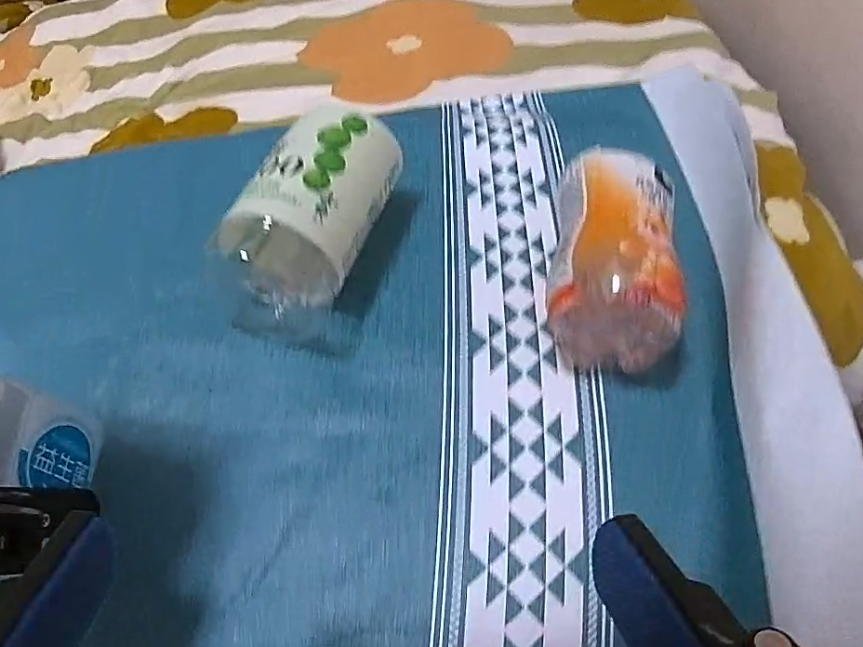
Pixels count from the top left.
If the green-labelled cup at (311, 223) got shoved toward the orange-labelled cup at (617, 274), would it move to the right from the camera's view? yes
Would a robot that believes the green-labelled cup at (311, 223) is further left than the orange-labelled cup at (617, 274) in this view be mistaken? no
